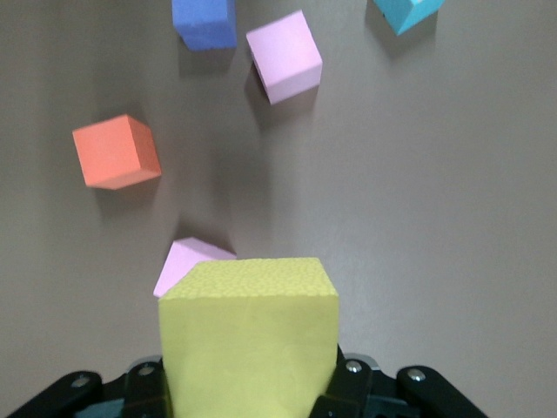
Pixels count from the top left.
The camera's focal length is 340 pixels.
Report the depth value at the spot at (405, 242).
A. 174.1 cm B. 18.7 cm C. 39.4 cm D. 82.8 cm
C. 39.4 cm
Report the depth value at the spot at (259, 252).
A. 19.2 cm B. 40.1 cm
B. 40.1 cm
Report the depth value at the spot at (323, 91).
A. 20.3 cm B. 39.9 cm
B. 39.9 cm
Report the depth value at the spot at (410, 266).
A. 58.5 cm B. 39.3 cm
B. 39.3 cm
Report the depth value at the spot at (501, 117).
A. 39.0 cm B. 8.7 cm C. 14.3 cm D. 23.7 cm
A. 39.0 cm
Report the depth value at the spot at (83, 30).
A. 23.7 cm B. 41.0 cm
B. 41.0 cm
